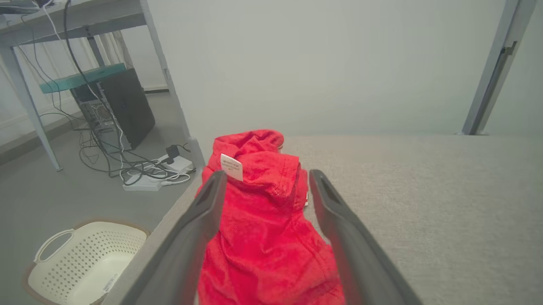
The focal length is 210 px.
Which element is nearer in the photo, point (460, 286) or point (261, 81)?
point (460, 286)

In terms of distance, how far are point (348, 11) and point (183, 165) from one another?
0.993m

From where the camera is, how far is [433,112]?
62.7 centimetres

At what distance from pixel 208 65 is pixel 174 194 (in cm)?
58.7

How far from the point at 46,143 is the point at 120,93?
19.70 inches

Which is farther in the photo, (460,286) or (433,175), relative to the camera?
(433,175)

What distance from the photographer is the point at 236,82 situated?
0.686 m

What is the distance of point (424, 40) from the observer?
0.539 m

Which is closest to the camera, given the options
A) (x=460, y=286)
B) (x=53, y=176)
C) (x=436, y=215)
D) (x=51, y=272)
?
(x=460, y=286)

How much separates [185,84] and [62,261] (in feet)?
2.086

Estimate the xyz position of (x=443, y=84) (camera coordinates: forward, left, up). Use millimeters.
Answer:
(584, -488, 181)

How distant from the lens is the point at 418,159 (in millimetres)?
328

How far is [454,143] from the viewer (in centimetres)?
36.1

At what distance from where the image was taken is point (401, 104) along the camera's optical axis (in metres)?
0.633

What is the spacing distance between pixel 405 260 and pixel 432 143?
263 mm

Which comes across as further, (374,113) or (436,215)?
(374,113)

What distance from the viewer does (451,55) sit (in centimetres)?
54.4

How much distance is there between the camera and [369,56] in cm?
58.2

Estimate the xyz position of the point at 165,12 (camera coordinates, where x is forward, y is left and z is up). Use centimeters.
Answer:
(60.5, 31.0, 39.9)

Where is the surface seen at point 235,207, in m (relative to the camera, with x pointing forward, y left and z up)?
(0.217, 0.036, -0.062)

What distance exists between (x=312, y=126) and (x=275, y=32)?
1.018 feet

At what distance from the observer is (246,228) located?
8.17 inches

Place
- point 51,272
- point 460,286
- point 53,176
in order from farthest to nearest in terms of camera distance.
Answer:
point 53,176
point 51,272
point 460,286
